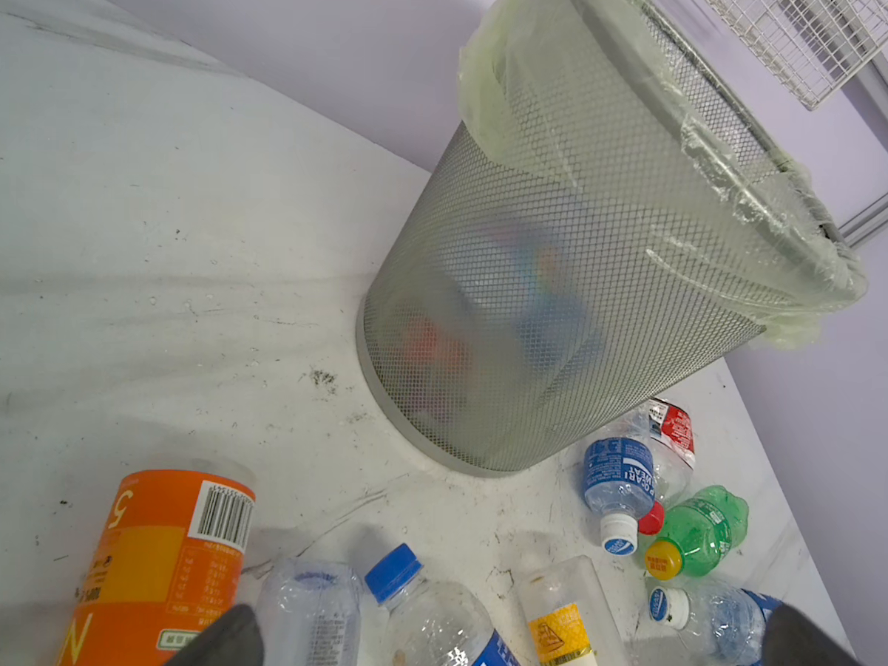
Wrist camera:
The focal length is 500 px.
**If I add a logo on one half, which half makes it overlap the orange-labelled bottle at (157,576), left or right?**
left

**Which way, left or right in the image, would the yellow-labelled bottle at (567,652) be shoved if the green bottle at (702,529) were pushed straight into it?**
left

**If you number the objects in this photo along a horizontal line so that the yellow-labelled bottle at (567,652) gets a smaller number than the orange-labelled bottle at (157,576), do you start counting from the right or left?**
right

**If the gripper and the green bottle at (702,529) were listed in the camera's left-to-right order, would the green bottle at (702,529) come last?**
yes

**Using a camera frame where z increases straight out from the lens, is the z value of the orange-labelled bottle at (157,576) smaller than that of the yellow-labelled bottle at (567,652)?**
yes

